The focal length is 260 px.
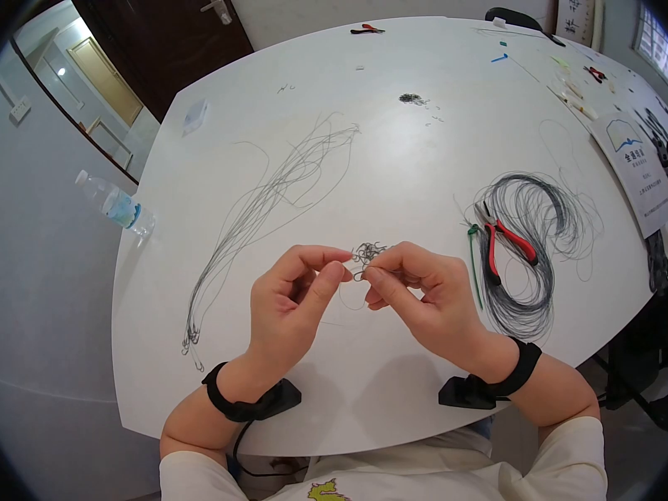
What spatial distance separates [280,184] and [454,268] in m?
0.317

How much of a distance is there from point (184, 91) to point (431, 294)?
985mm

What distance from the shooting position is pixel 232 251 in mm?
380

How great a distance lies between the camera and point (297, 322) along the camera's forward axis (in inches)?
7.64

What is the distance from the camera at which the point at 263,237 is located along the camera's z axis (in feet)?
1.235

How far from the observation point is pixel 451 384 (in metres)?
0.219

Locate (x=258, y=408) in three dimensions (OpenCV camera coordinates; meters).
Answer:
(-0.082, 0.169, 0.228)

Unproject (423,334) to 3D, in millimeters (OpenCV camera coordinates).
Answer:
(69, 65, 181)

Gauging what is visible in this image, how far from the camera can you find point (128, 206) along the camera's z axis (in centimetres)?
36.6

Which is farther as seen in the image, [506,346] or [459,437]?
[459,437]

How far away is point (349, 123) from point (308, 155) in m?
0.098

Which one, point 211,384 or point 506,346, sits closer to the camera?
point 506,346

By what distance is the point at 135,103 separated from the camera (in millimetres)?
1928

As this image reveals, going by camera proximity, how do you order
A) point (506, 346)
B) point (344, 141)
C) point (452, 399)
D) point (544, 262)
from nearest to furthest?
point (506, 346)
point (452, 399)
point (544, 262)
point (344, 141)

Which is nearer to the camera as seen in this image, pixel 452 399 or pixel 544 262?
pixel 452 399

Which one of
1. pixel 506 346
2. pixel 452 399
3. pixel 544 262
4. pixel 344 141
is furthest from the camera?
pixel 344 141

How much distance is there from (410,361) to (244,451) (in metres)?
0.264

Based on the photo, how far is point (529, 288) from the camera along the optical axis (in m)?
0.267

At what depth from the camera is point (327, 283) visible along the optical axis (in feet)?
0.658

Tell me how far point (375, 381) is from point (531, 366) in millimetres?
179

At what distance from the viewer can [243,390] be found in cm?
20.2

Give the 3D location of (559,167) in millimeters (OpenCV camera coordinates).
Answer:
(409, -152, 310)

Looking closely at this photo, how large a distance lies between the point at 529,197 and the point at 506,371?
282 mm
